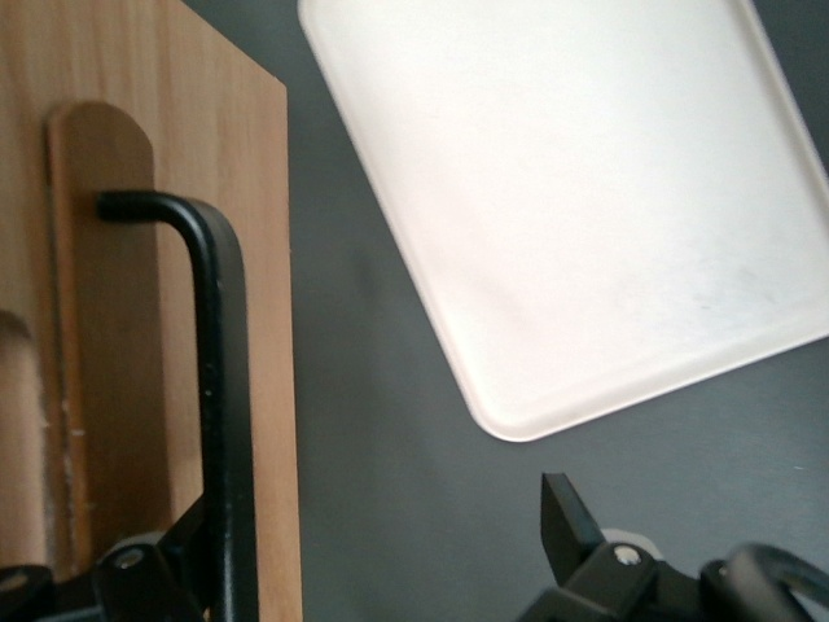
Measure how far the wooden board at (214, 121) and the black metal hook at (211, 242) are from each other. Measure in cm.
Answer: 8.8 cm
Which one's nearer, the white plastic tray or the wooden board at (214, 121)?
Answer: the wooden board
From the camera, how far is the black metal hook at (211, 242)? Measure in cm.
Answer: 11.3 cm
